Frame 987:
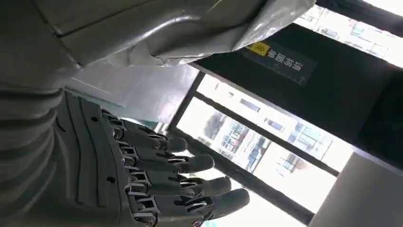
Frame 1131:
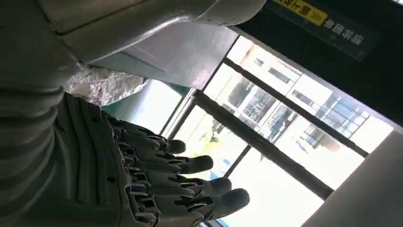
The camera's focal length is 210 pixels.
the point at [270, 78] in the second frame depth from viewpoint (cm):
272
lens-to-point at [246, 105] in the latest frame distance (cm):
281
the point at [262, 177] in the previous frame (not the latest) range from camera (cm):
267
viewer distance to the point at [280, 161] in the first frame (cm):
264
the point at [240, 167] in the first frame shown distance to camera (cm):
274
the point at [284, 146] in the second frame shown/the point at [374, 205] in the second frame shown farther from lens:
point at [284, 146] in the second frame shown
